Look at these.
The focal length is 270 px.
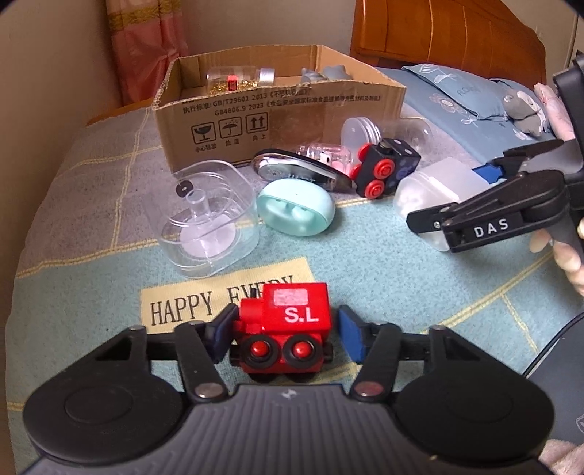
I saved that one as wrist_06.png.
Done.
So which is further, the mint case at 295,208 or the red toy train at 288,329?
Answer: mint case
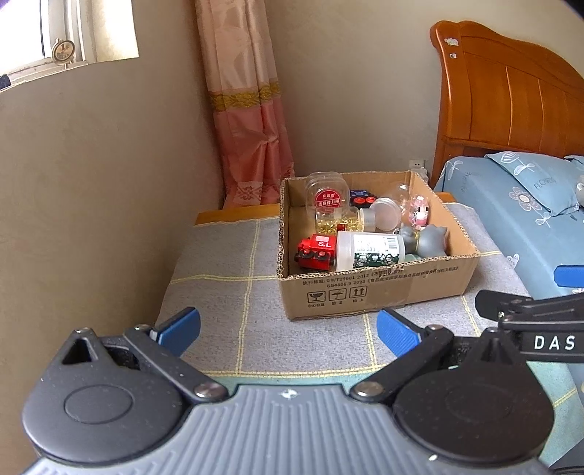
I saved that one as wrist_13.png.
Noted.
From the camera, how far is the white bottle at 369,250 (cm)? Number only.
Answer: 30.8
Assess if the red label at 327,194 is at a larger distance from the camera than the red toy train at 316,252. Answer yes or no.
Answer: Yes.
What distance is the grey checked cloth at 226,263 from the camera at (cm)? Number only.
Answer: 42.1
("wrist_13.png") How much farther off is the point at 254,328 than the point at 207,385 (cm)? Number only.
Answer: 26.2
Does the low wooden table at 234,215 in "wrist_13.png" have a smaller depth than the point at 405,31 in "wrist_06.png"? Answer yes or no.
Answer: Yes.
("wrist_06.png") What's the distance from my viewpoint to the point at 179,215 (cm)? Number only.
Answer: 21.5
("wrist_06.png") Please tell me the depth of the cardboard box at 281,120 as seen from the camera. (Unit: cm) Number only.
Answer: 23.0
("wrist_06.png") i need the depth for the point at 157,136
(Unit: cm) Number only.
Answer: 29.8
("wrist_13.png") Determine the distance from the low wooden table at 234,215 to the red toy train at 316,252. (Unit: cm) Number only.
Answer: 23.4
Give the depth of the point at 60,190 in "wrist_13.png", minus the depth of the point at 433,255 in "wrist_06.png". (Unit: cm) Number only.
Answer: 4.1
